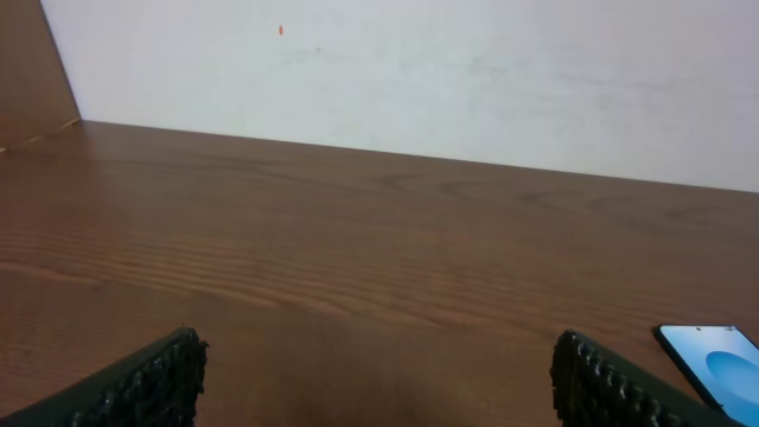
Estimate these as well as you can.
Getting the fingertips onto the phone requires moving 0.269 metres right, 0.164 metres down and 0.158 metres forward.
